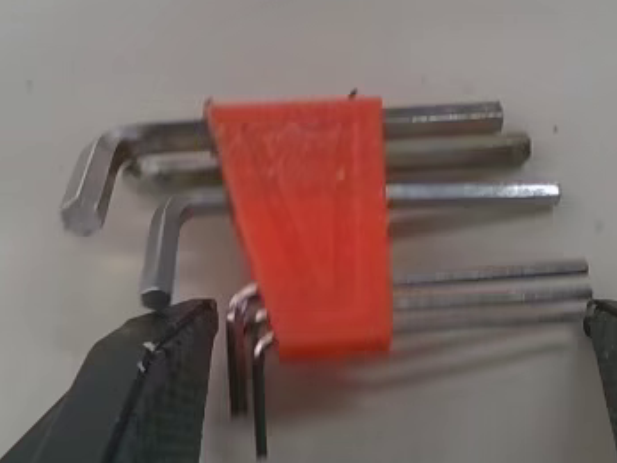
Checking: how far is the hex key holder at x=84, y=203 from my camera right now?
Answer: 10 centimeters
teleop here, will the orange block fit between the pads at 0.86 centimeters open?
Answer: no
